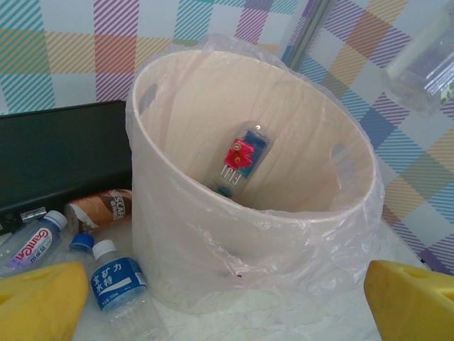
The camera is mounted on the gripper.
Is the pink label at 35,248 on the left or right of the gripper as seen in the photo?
Left
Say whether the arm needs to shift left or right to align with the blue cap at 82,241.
Left
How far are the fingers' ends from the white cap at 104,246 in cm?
About 36.0 centimeters
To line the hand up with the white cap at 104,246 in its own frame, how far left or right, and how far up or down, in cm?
17.1 centimeters left, 20.1 centimeters down
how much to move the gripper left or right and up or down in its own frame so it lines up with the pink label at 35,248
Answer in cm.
25.1 centimeters left, 18.2 centimeters down
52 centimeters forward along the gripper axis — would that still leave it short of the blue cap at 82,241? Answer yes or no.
No
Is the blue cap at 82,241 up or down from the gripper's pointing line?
Down
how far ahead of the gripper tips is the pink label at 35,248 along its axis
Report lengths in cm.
About 22.0 centimeters
